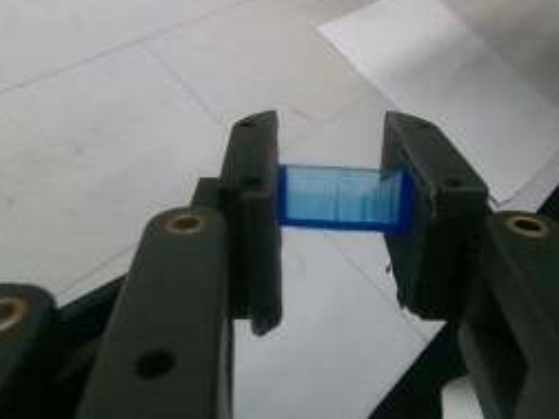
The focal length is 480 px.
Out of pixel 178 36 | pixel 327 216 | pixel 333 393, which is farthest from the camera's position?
pixel 178 36

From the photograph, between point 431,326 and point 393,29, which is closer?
point 431,326

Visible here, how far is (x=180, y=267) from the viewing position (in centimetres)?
7.0

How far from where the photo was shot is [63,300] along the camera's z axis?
172 mm

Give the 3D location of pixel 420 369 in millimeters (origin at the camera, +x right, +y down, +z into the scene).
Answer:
(60, 68, 203)

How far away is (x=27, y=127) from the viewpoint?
20.3cm

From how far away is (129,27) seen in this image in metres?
0.247

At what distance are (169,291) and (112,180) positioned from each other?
0.484 feet

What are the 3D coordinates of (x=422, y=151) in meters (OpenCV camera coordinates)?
(0.030, -0.012, 0.099)

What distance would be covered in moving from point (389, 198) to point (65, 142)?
0.156m

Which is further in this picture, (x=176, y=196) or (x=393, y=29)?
(x=393, y=29)

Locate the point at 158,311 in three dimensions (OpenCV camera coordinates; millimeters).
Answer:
(-15, 13, 62)

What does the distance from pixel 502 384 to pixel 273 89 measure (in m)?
0.202

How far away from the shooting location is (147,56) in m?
0.240

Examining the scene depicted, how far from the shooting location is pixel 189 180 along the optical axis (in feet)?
0.690

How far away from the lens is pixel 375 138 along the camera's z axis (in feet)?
0.825

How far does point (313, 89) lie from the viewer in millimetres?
258

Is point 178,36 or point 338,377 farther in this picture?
point 178,36

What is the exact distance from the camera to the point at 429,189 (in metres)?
0.087

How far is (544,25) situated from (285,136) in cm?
25.4

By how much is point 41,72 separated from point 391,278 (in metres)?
0.182

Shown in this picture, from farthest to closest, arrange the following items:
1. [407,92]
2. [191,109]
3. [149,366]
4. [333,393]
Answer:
1. [407,92]
2. [191,109]
3. [333,393]
4. [149,366]
